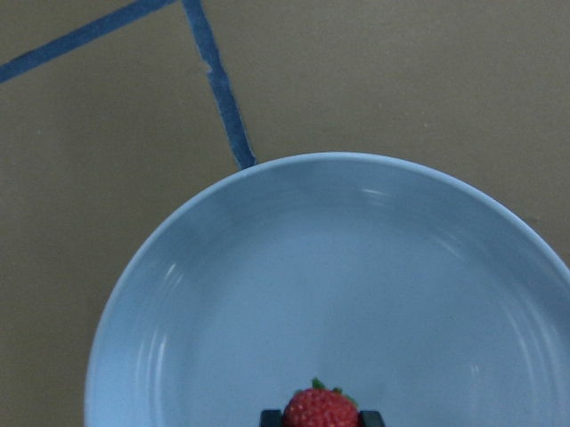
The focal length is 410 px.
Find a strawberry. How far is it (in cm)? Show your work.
Pixel: (315, 406)
Edge pixels: (289, 402), (354, 402)
Apparent size = 354 - 289 = 65 px
True size ~ 2.4 cm
Distance from the camera = focal length * true size / apparent size = 410 * 2.4 / 65 = 15.1 cm
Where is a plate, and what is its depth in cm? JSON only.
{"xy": [369, 273], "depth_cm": 17.8}
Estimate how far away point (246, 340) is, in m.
0.183
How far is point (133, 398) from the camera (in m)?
0.178
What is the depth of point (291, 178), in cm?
16.8
